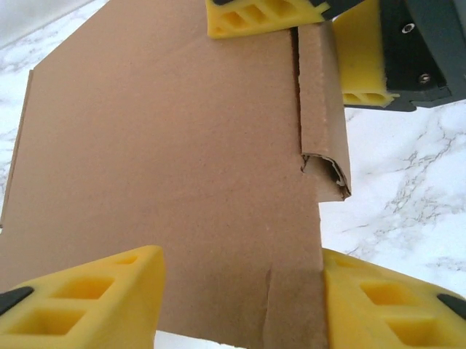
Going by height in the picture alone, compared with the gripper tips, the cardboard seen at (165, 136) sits higher.
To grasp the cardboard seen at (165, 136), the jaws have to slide left.
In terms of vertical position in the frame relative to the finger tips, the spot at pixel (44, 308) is further down.
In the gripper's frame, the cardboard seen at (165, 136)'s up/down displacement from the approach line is 2 cm up.
